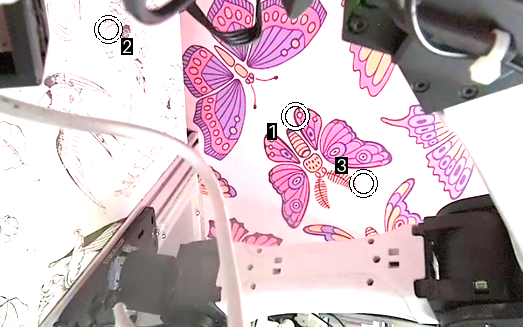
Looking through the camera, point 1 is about 69.6 cm away.
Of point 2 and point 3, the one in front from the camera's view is point 2.
